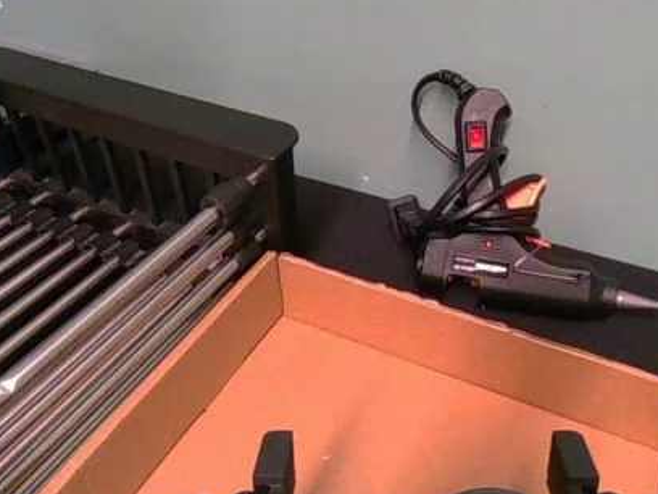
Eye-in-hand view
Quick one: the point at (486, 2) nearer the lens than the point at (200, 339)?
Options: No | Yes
No

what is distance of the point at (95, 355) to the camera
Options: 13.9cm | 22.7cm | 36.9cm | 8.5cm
22.7cm

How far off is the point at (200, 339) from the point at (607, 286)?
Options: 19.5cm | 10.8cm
19.5cm

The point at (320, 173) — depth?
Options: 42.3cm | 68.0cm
42.3cm

